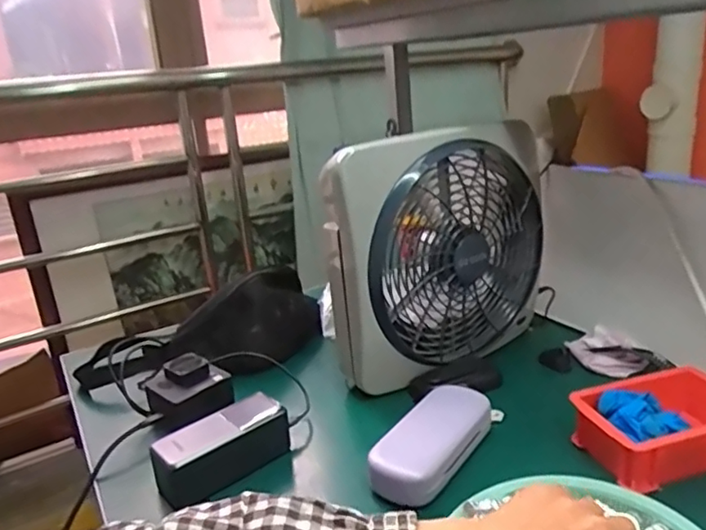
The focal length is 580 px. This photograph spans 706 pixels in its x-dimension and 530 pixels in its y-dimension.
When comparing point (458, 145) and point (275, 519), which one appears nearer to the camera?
point (275, 519)

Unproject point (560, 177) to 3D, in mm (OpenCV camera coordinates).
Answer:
(277, -116, 768)

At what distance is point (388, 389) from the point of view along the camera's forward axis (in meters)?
0.70

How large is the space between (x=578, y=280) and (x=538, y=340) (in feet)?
0.33

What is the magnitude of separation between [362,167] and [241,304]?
28.8 cm

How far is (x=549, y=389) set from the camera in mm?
696

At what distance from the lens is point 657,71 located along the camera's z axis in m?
2.29

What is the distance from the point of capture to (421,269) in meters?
0.67

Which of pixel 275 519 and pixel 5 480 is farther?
pixel 5 480

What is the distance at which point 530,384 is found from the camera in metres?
0.71

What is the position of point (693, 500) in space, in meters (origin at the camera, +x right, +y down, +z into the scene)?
(0.318, 0.220, 0.540)

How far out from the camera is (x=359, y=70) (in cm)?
185.0

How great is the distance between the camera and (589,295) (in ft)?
2.56

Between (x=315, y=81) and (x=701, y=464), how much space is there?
1.57 meters

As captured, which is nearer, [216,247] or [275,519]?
[275,519]

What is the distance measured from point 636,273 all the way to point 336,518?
562 millimetres

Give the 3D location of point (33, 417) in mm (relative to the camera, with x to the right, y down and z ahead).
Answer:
(-982, 468, 1772)

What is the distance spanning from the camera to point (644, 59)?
2273 mm

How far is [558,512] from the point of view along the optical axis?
32.1 centimetres

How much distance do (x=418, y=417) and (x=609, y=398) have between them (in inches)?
7.34

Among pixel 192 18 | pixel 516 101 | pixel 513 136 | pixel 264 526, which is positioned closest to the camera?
pixel 264 526

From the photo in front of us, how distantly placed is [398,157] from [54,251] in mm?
1552

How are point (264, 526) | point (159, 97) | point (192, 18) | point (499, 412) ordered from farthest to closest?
point (159, 97) > point (192, 18) > point (499, 412) > point (264, 526)
